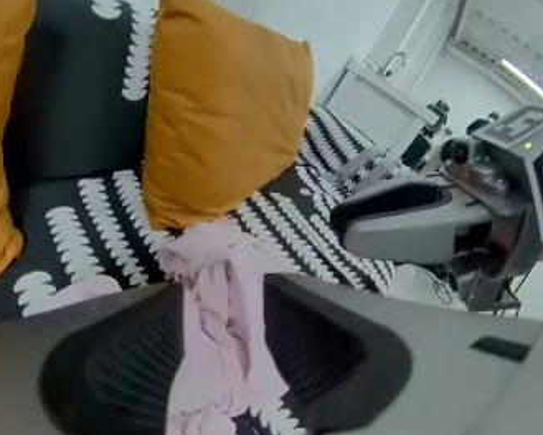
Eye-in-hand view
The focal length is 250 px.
Compute the depth of pixel (198, 43) in camera coordinates.
26.8 cm
depth from camera for pixel (192, 40)
26.3 cm
the depth at pixel (175, 88)?
29.2 cm
